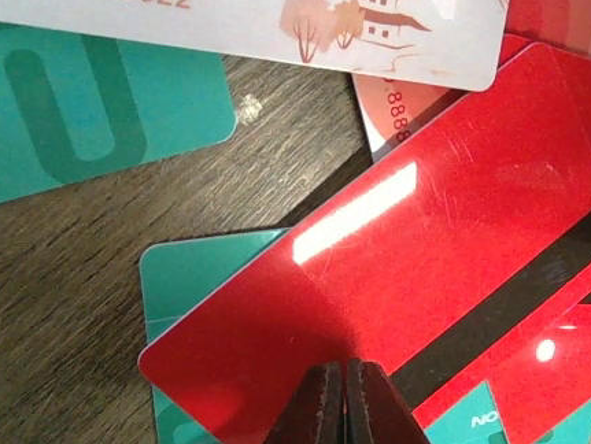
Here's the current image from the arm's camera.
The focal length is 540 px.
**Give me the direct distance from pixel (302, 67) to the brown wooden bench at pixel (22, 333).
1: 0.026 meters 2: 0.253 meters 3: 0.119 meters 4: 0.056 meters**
4

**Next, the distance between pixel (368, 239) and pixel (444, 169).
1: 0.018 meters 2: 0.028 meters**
1

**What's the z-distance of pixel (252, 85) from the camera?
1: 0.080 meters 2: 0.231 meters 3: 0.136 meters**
1

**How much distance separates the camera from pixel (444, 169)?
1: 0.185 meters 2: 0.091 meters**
2

